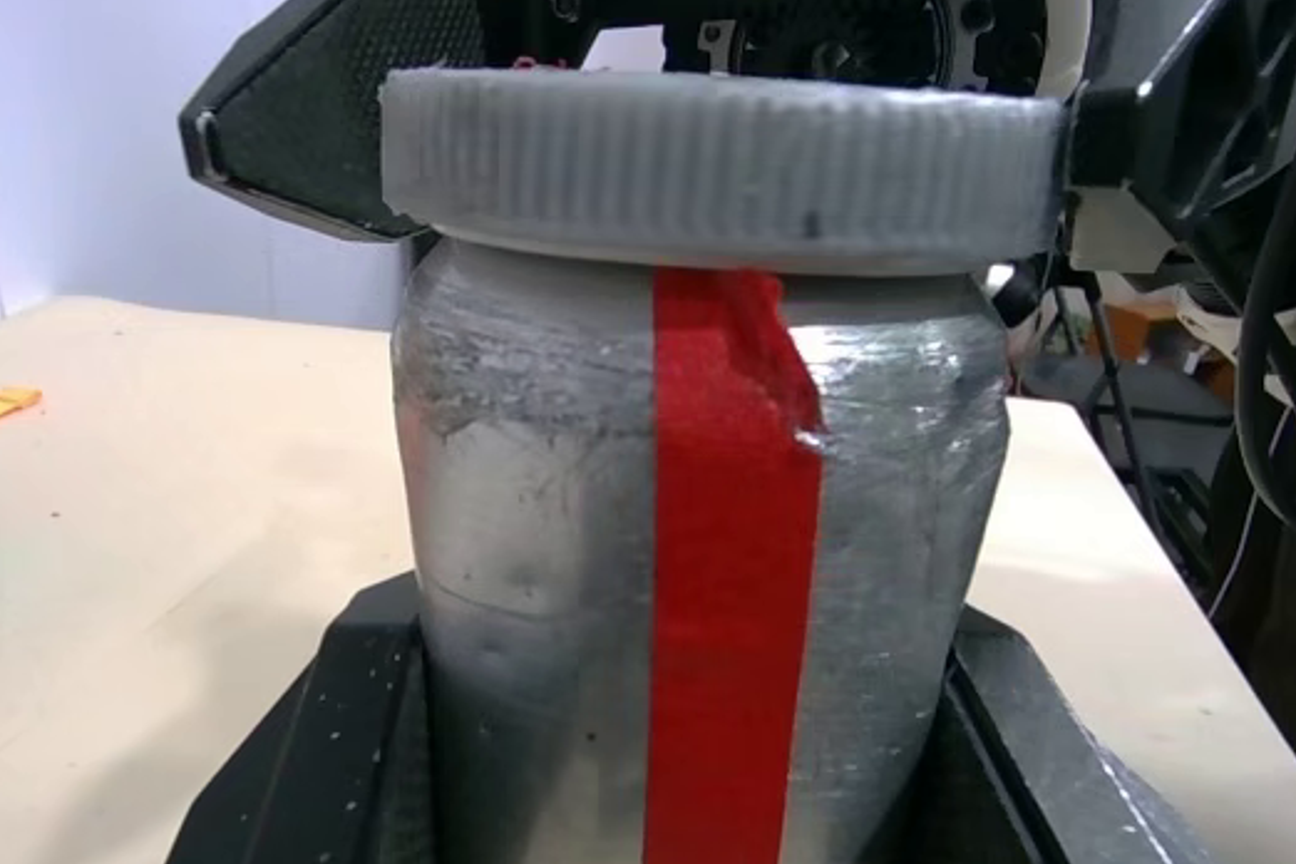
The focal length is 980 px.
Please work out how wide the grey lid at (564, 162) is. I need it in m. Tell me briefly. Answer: The breadth of the grey lid at (564, 162) is about 0.011 m.
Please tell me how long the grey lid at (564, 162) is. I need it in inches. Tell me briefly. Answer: The physical length of the grey lid at (564, 162) comes to roughly 1.7 in.
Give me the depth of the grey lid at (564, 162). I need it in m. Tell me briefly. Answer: Looking through the camera, the grey lid at (564, 162) is about 0.057 m away.
